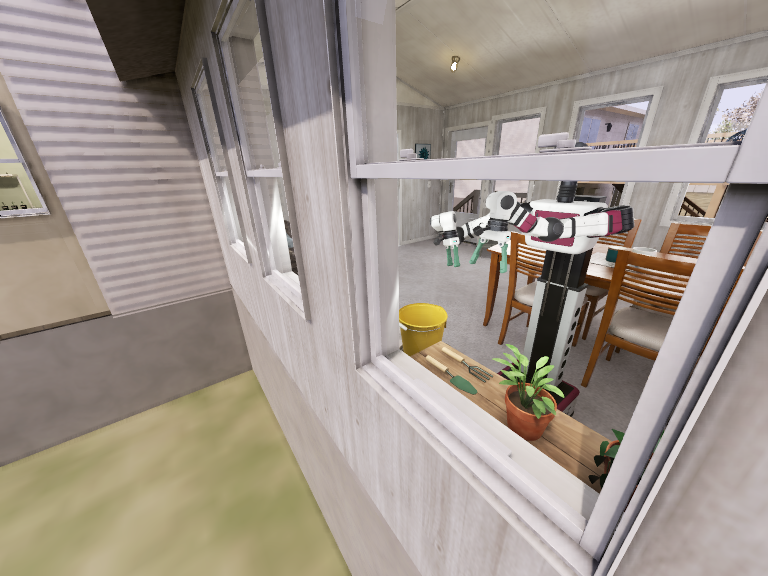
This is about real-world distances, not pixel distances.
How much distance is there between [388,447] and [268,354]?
213.4cm

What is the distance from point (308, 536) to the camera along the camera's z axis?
2.477 m

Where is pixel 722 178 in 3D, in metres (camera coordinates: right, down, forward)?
(0.312, -0.101, 0.261)

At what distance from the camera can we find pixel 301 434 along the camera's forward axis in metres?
2.458

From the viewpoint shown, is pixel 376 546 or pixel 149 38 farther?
pixel 149 38

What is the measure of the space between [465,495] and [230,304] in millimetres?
4169

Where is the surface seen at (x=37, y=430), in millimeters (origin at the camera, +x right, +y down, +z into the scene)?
(-3982, 1638, 3259)

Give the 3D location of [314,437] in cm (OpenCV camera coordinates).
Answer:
(-50.2, 107.9, 204.7)

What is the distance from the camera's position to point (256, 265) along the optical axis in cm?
215.7

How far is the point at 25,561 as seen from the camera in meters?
2.376

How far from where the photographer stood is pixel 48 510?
107.73 inches

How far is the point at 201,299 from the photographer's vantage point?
3.858 meters

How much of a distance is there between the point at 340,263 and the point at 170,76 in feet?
12.146

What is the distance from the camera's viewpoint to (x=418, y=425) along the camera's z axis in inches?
31.10

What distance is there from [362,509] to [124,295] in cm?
367.2

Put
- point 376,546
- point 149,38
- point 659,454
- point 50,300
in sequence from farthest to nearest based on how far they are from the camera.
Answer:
point 50,300 > point 149,38 > point 376,546 > point 659,454

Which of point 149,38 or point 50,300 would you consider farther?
point 50,300

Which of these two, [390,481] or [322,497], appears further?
[322,497]

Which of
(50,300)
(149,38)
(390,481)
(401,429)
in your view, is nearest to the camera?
(401,429)

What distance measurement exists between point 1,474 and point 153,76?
4.597 m

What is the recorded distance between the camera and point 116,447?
10.991 feet

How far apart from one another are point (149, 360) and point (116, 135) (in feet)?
8.729

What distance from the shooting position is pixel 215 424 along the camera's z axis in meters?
3.613
